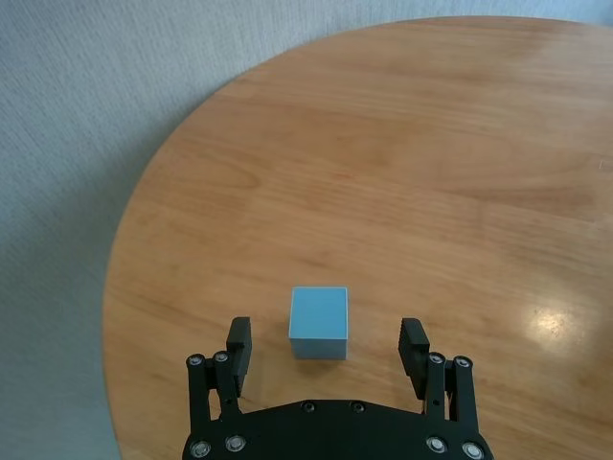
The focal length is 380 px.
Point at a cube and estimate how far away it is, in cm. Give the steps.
Position in the image: (320, 307)
Edge pixels: (318, 287), (318, 358)
Size in pixels = 358 − 287 = 71 px
True size ≈ 4.0 cm
Distance = focal length × true size ÷ size in pixels = 380 × 4.0 ÷ 71 = 21.4 cm
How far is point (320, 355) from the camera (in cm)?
20.9
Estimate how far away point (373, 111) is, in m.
0.35
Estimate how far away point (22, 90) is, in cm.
29.6
